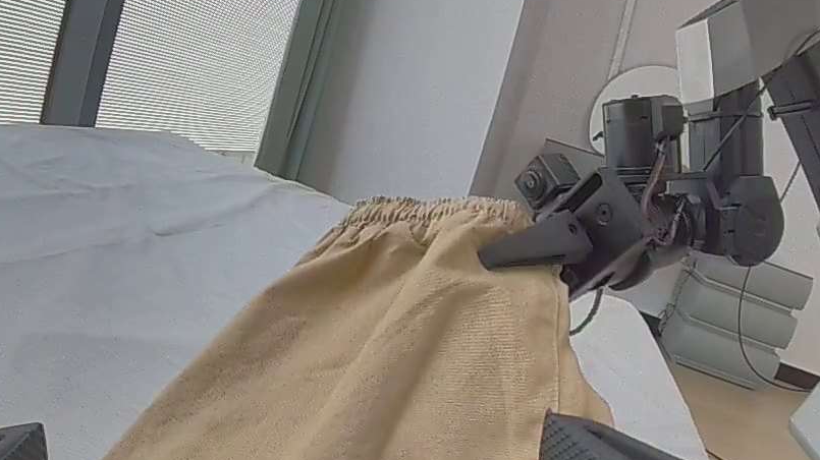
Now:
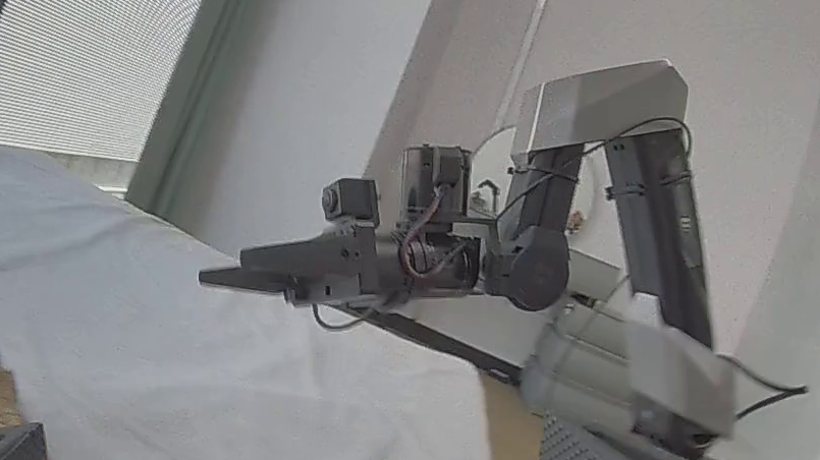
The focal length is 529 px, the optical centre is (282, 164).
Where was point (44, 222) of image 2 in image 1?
[202, 192]
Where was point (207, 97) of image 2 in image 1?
[323, 69]
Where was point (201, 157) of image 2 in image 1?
[323, 129]
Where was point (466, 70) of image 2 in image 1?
[576, 17]
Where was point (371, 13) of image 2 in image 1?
out of view
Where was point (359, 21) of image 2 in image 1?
out of view
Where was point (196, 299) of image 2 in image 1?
hidden
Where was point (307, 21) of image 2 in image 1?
out of view
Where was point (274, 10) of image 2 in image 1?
out of view
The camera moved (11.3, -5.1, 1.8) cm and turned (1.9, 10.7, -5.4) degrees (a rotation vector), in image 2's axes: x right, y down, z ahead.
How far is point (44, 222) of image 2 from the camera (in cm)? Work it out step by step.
In image 1: (202, 192)
Lens distortion: too large to triangulate
Depth by eye ≈ 101.0 cm
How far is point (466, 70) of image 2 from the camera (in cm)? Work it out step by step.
In image 1: (576, 17)
Lens distortion: too large to triangulate
Depth by eye ≈ 270.6 cm
